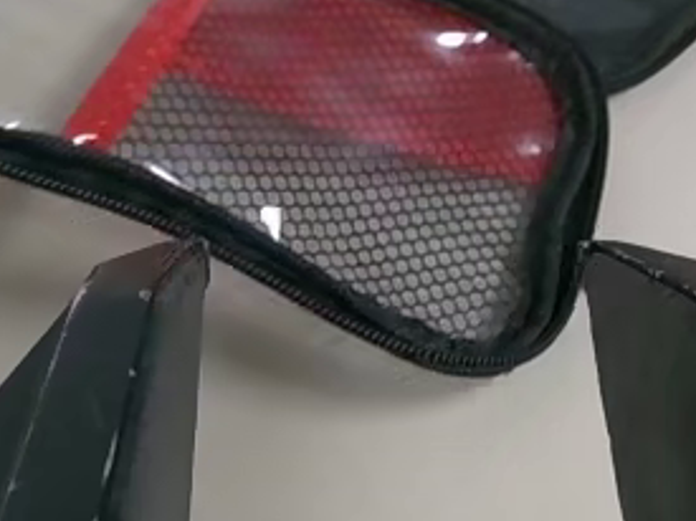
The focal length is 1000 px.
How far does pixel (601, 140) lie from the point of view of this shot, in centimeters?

Estimated at 25.1 centimeters.

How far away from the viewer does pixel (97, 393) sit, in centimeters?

6.9 centimeters.

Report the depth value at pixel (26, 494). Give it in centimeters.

Estimated at 6.3 centimeters.

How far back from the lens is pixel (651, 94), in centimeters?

Roughly 27.8 centimeters from the viewpoint.

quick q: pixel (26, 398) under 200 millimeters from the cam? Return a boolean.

True

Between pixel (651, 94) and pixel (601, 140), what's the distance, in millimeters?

approx 38 millimeters

